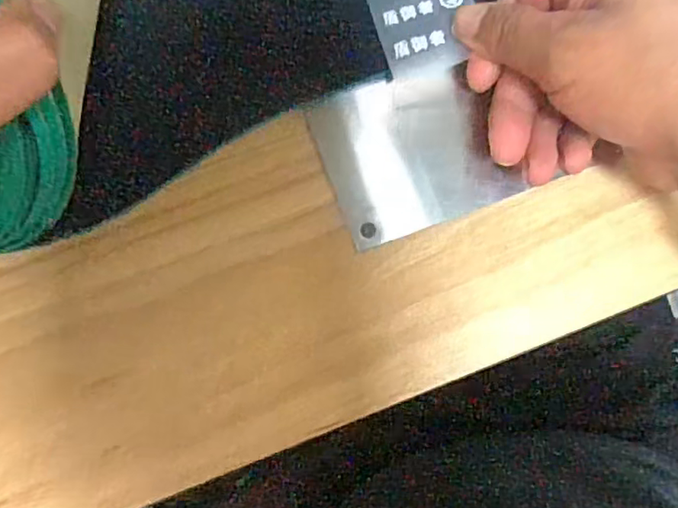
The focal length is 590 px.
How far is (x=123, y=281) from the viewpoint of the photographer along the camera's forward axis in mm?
262

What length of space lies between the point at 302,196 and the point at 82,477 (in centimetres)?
15.5

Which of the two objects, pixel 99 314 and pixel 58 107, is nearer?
pixel 58 107

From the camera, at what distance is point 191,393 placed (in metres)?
0.26

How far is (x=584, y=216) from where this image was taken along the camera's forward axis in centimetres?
26.2

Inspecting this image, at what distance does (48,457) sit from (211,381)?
74 millimetres

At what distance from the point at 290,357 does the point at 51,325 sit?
4.05 inches

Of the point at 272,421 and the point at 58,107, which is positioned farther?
the point at 272,421

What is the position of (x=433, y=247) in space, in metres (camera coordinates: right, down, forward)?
(0.043, -0.002, 0.260)

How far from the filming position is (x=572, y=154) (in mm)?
232

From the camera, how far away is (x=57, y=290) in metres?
0.26

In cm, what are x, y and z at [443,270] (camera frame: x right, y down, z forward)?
(4.7, 0.8, 25.9)

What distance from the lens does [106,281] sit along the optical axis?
262 millimetres

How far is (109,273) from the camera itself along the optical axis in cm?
26.2

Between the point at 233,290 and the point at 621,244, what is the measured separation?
178 mm

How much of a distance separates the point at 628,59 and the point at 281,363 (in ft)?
0.59

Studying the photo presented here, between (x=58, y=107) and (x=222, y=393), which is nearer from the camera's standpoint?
(x=58, y=107)

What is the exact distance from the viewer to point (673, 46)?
184 mm

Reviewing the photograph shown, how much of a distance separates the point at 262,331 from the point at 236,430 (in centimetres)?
4.6

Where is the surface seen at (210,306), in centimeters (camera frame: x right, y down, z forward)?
(-5.7, 2.4, 26.5)

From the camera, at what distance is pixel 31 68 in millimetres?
161
